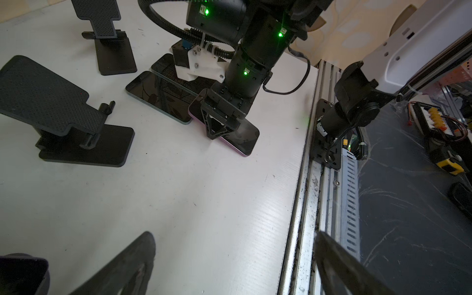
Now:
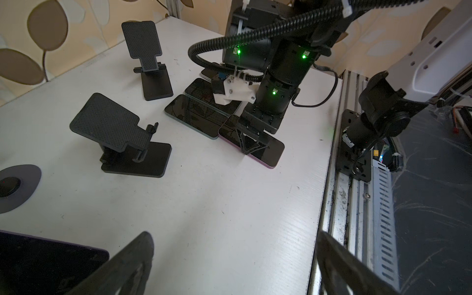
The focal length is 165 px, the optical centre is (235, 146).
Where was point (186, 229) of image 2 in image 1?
[151, 224]
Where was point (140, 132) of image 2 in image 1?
[91, 111]
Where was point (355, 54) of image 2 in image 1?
[331, 44]
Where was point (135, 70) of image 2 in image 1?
[84, 35]
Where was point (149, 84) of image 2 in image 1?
[105, 55]
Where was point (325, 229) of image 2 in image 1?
[298, 217]
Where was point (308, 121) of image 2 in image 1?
[285, 109]
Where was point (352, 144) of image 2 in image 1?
[326, 133]
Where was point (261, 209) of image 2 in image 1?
[236, 199]
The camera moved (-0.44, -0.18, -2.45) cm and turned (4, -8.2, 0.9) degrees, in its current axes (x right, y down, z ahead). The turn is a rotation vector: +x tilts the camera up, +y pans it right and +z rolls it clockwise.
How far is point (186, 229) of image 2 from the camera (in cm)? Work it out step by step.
In image 1: (151, 224)
Lens distortion: small, but non-square pixels can throw off triangulation
Depth by eye ~ 27.4 cm
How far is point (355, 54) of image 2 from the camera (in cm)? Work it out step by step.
In image 1: (331, 44)
Lens distortion: small, but non-square pixels can throw off triangulation
Depth by eye ~ 54.9 cm
